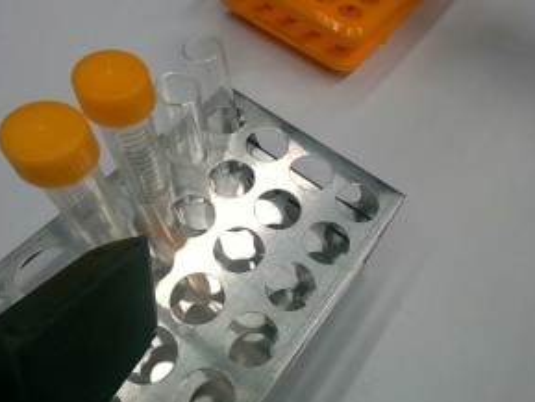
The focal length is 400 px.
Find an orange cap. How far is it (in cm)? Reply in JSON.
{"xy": [111, 78], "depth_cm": 11.2}
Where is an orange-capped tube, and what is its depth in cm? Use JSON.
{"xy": [47, 143], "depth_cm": 10.0}
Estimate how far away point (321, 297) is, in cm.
14.7
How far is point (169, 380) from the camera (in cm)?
12.6
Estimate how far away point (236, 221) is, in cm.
15.5
